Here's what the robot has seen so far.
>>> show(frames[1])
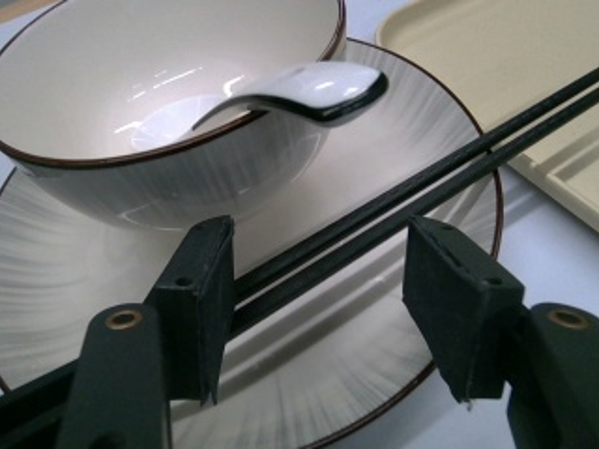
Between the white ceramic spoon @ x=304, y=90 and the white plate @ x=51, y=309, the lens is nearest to the white ceramic spoon.
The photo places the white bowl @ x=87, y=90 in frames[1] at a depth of 0.150m.
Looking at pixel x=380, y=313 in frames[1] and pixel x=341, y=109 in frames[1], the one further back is pixel x=380, y=313 in frames[1].
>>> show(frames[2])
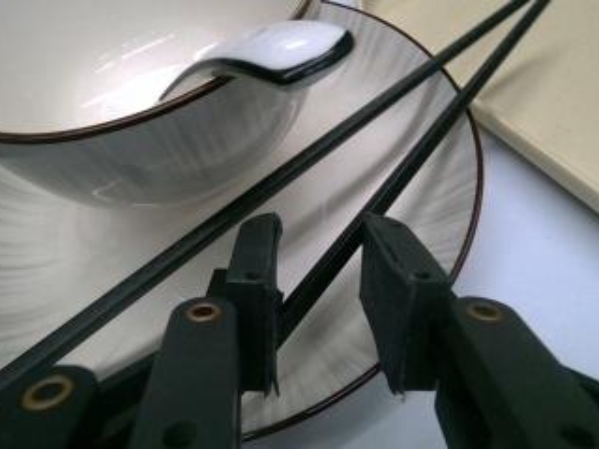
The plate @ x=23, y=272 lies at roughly 0.140m from the camera.
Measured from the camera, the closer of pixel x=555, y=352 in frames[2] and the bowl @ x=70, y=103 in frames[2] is pixel x=555, y=352 in frames[2].
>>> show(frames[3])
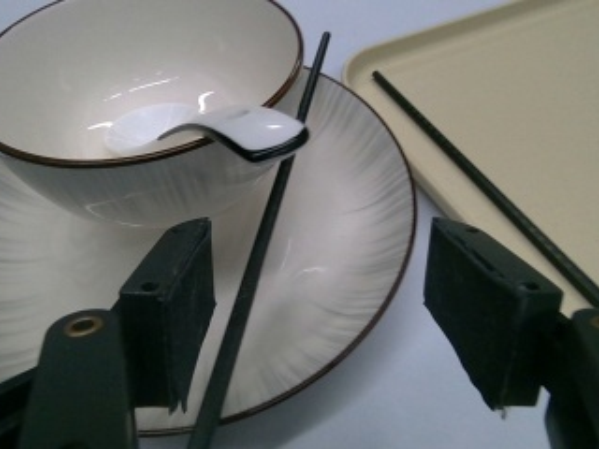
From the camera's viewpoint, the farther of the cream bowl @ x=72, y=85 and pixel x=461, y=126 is pixel x=461, y=126.
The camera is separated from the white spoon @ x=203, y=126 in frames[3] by 0.105m.
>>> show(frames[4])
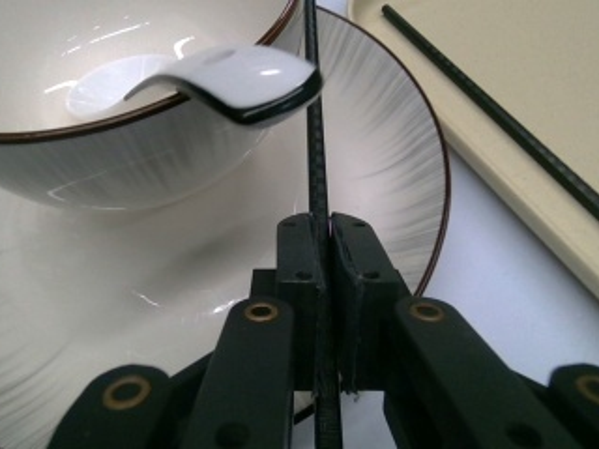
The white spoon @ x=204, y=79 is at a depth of 0.068m.
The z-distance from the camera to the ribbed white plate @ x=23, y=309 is 0.130m.
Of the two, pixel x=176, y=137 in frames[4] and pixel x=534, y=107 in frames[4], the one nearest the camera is pixel x=176, y=137 in frames[4].
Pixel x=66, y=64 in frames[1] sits 0.145m from the camera.
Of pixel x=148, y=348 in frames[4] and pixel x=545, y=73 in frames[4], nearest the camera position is pixel x=148, y=348 in frames[4].
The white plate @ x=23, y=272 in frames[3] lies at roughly 0.158m from the camera.
